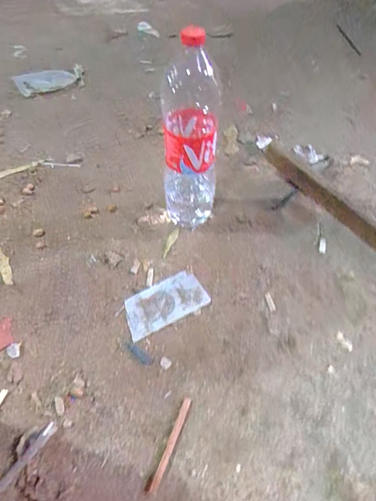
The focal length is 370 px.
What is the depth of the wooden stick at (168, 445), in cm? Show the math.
Edges: (189, 398), (150, 494)
True size ≈ 13.6 cm
Size in the image = √((189 - 150)² + (494 - 398)²) = 104 px
Distance from the camera = focal length × true size / size in the image = 370 × 13.6 / 104 = 48.4 cm
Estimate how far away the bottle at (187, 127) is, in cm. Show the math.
Edges: (190, 25), (190, 228)
True size ≈ 32.9 cm
Size in the image = 228 - 25 = 203 px
Distance from the camera = focal length × true size / size in the image = 370 × 32.9 / 203 = 60.0 cm
